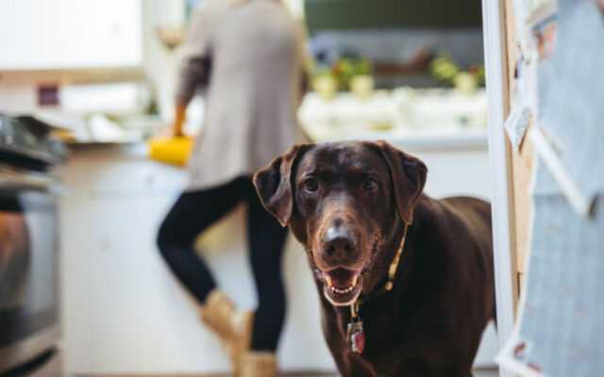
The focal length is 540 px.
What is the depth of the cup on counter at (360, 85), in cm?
321.7
